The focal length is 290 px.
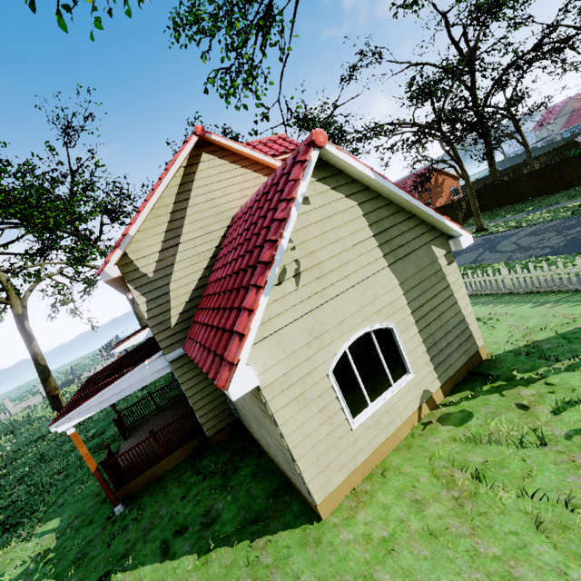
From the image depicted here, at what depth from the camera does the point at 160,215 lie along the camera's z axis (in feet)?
29.8

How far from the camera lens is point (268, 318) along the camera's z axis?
203 inches

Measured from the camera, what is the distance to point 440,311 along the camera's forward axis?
7.17 m

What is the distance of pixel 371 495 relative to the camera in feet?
18.0

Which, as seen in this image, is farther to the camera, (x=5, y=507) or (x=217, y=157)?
(x=5, y=507)

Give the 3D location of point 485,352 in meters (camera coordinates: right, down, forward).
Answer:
(5.31, 1.70, 7.93)

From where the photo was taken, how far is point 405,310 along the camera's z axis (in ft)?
21.8

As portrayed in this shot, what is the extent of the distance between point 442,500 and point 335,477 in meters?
1.83

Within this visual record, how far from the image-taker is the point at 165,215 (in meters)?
9.15

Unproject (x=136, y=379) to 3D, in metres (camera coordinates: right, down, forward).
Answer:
(-4.54, 2.64, 8.58)

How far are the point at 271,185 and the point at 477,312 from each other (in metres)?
8.77

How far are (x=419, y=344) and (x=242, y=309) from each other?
4352mm

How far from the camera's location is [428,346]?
22.6 feet

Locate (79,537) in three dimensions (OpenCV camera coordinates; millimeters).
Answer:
(-5688, 6666, 7828)

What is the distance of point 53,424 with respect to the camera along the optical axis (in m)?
7.66

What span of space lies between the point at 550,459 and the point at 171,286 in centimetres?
955

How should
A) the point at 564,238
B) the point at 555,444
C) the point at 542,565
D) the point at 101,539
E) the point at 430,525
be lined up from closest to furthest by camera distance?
the point at 542,565 → the point at 430,525 → the point at 555,444 → the point at 101,539 → the point at 564,238

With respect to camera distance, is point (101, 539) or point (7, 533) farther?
point (7, 533)

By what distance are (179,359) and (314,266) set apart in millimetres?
5865

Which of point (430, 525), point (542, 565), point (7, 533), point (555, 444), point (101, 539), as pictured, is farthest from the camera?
point (7, 533)

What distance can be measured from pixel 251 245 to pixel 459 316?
5.60m

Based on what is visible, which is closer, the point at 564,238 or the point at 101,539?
the point at 101,539

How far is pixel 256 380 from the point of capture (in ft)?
15.4
